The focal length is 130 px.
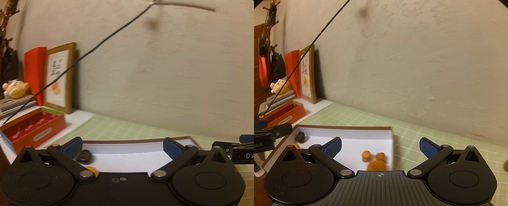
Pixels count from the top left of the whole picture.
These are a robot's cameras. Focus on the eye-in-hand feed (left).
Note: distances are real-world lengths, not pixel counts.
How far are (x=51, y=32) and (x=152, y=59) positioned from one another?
2.170 ft

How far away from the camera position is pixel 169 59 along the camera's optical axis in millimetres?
406

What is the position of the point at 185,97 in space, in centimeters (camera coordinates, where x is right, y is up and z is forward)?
(21.3, 2.0, 41.8)

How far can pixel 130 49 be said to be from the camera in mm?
450

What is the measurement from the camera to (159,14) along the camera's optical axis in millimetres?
367

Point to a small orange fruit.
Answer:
(93, 170)

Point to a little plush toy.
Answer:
[15,90]

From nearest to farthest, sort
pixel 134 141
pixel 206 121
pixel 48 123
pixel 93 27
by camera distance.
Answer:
pixel 134 141 < pixel 48 123 < pixel 206 121 < pixel 93 27

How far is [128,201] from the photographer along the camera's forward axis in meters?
0.04

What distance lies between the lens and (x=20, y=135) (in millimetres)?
337

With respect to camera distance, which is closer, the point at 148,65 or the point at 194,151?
the point at 194,151

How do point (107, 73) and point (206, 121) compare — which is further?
point (107, 73)

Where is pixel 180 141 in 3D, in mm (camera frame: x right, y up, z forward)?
(155, -110, 326)

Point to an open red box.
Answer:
(33,129)

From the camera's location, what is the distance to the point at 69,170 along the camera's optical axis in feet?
0.19

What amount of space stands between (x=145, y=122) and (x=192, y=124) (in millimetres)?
192

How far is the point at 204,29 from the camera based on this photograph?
0.32 meters

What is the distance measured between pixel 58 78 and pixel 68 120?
23.8cm

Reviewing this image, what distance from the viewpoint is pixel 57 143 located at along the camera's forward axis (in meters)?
0.33

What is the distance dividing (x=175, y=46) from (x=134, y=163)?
394mm
